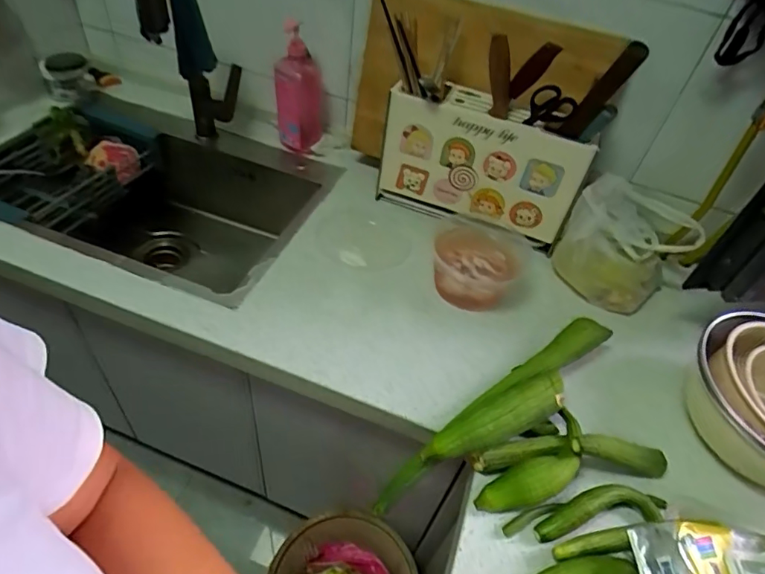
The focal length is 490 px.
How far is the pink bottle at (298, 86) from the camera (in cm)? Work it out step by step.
Opposite edges: (293, 19), (302, 153)
True size: about 27.9 cm
Size in pixels = sqrt((302 - 293)^2 + (153 - 19)^2) = 134 px
Depth = focal length * true size / size in pixels = 490 * 27.9 / 134 = 102.0 cm
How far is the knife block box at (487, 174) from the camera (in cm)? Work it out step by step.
Opposite edges: (385, 124), (580, 186)
True size: about 37.7 cm
Size in pixels = sqrt((580 - 385)^2 + (186 - 124)^2) = 205 px
Depth = focal length * true size / size in pixels = 490 * 37.7 / 205 = 90.1 cm
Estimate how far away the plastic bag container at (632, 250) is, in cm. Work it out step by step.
Opposite edges: (586, 187), (696, 249)
True size: about 21.8 cm
Size in pixels = sqrt((696 - 586)^2 + (249 - 187)^2) = 126 px
Depth = focal length * true size / size in pixels = 490 * 21.8 / 126 = 84.8 cm
